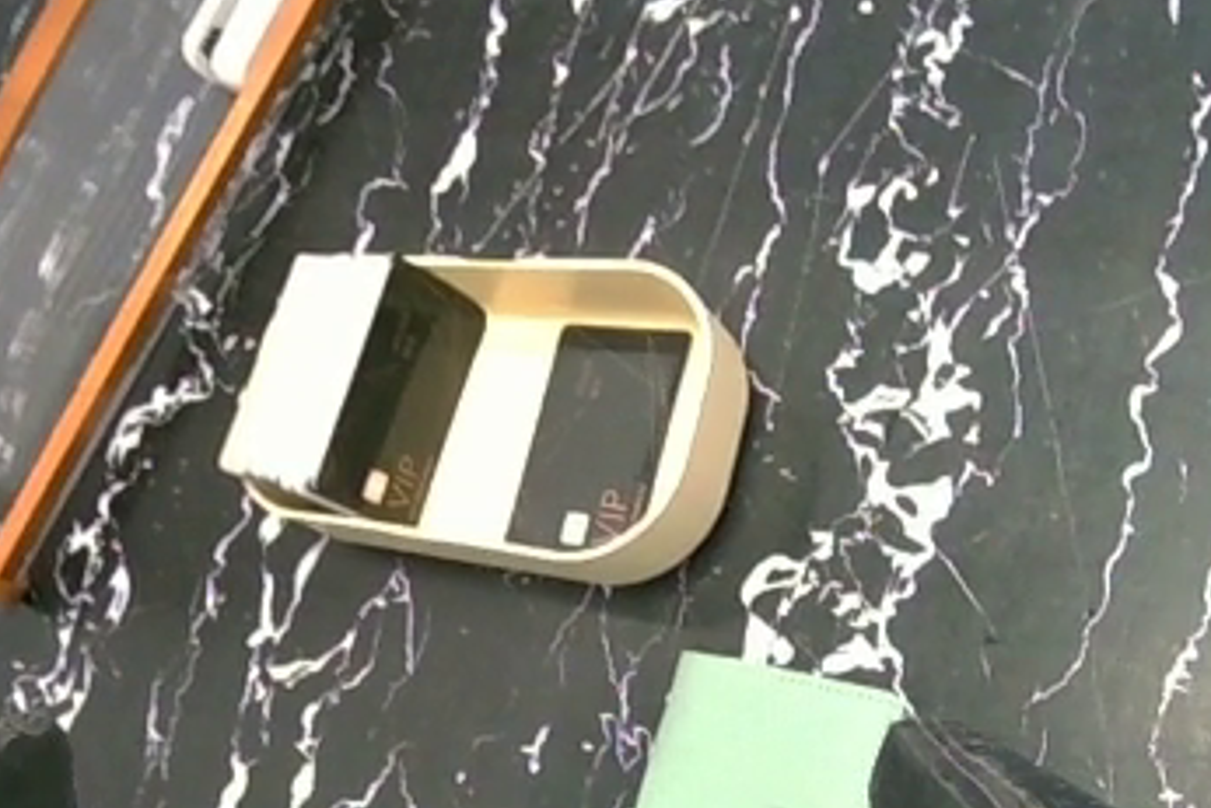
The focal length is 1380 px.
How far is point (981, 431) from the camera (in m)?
0.419
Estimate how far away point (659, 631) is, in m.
0.457
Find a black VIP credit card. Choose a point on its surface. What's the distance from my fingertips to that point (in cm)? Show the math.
Where the fingertips would meet: at (469, 742), depth ≈ 14.9 cm
Black VIP credit card: at (421, 344), depth ≈ 49.7 cm
Ahead = object depth − fingertip depth = 49.7 − 14.9 = 34.8 cm
Right of the fingertips ≈ -3.6 cm
Down from the fingertips ≈ -10.4 cm
Distance = √(ahead² + right² + down²) = √(34.8² + (-3.6)² + (-10.4)²) = 36.5 cm
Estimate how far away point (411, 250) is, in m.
0.557
